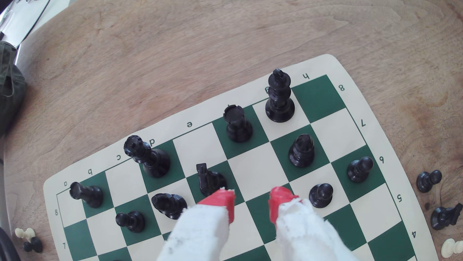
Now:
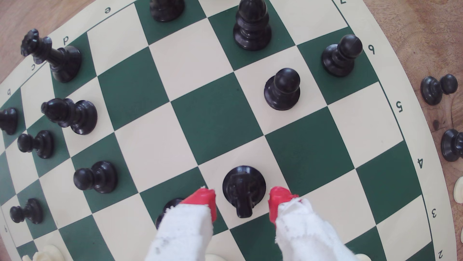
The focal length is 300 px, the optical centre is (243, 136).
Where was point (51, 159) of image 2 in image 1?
[141, 233]
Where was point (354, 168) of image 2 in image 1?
[367, 242]
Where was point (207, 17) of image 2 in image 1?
[270, 141]
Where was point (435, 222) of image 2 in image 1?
out of view
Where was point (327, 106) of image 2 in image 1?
[349, 203]
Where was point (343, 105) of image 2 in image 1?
[360, 201]
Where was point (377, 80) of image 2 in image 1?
[384, 182]
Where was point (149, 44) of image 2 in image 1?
[227, 159]
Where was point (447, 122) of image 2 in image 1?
[436, 202]
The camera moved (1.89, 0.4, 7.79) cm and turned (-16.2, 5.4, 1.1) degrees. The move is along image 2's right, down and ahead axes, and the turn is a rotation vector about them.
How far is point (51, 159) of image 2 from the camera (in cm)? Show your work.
In image 1: (141, 233)
Lens distortion: too large to triangulate
Depth by eye ≈ 15.6 cm
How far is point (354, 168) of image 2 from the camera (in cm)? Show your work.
In image 1: (367, 242)
Lens distortion: too large to triangulate
Depth by eye ≈ 15.1 cm
